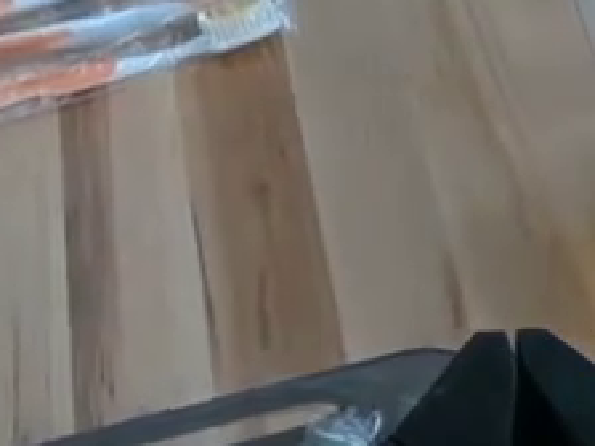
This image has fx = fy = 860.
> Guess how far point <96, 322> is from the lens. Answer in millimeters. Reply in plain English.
Relative to the camera, point <96, 322> sits at a depth of 301 millimeters.
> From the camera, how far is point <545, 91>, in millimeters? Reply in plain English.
Point <545, 91> appears at a camera distance of 335 millimeters.
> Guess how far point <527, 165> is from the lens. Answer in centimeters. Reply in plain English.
In camera coordinates, point <527, 165> has a depth of 31.9 centimeters.
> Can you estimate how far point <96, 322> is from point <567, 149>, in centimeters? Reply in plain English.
The estimated distance from point <96, 322> to point <567, 149> is 18.1 centimeters.
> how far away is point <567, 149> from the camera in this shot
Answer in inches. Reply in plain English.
The z-distance from the camera to point <567, 149> is 12.6 inches.
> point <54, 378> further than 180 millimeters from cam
yes
